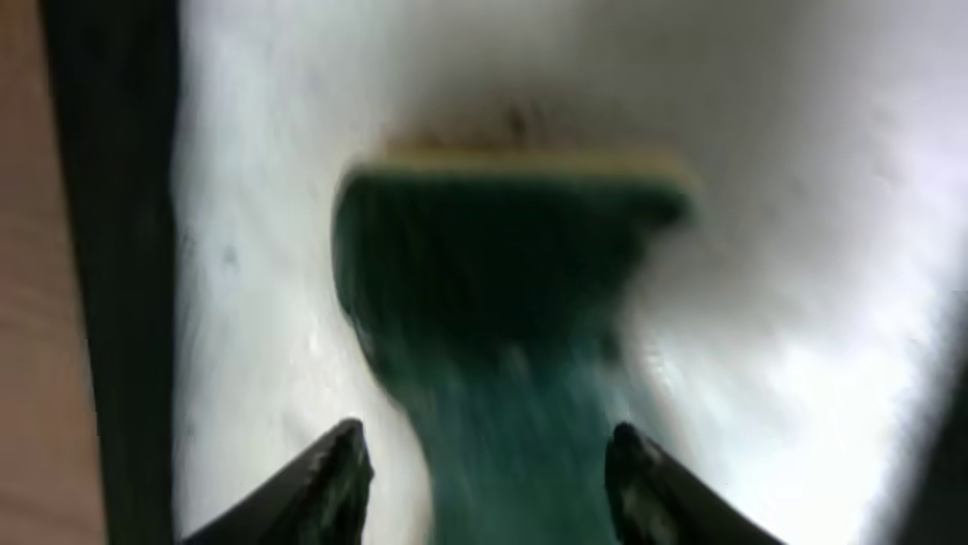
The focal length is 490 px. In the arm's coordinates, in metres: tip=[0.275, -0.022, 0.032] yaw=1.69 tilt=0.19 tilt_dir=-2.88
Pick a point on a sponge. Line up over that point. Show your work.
Sponge: pixel (515, 258)
Where the gripper would land: (486, 381)
Gap right in the picture ≈ 0.006 m
Gap up in the picture ≈ 0.033 m
Picture right, in the arm's axes = (cos(yaw), sin(yaw)) = (cos(1.69), sin(1.69)) = (-0.119, 0.993)
Picture up, in the arm's axes = (-sin(yaw), cos(yaw)) = (-0.993, -0.119)
Move = gap right * picture right + gap up * picture up = 0.006 * (-0.119, 0.993) + 0.033 * (-0.993, -0.119) = (-0.033, 0.002) m
Target = tip + move = (0.275, -0.022) + (-0.033, 0.002) = (0.242, -0.020) m
Distance to move = sqrt((-0.033)^2 + 0.002^2) = 0.033 m
Already lined up (within 0.02 m)? 0.033 >= 0.02, so no
